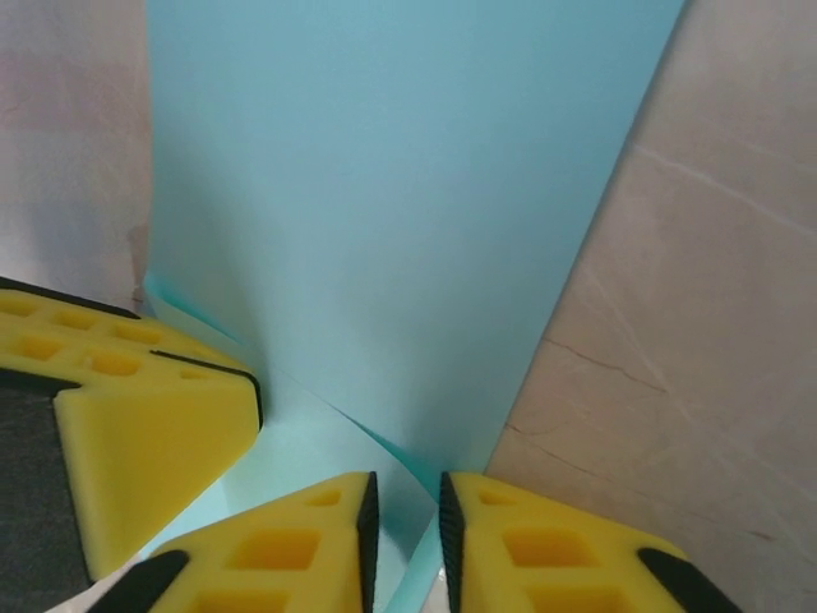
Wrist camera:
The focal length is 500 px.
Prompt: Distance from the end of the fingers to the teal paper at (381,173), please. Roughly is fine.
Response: 6 cm

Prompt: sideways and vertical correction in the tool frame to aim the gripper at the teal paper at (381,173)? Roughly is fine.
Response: left 1 cm and up 6 cm

